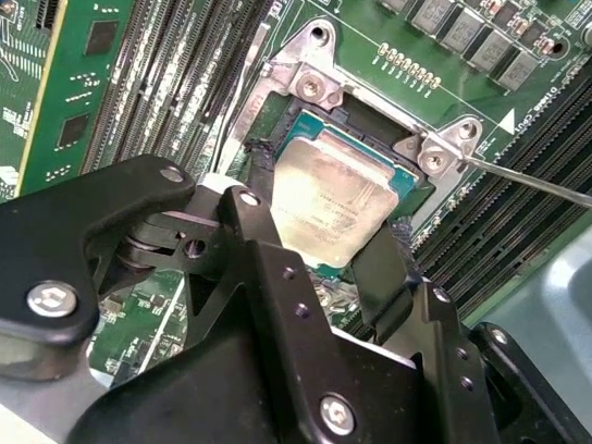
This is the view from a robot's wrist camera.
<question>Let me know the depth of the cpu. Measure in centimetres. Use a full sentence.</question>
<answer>Along the camera's viewing axis, the cpu is 14.0 centimetres out.</answer>
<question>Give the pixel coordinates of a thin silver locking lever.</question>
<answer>x=556, y=188</answer>
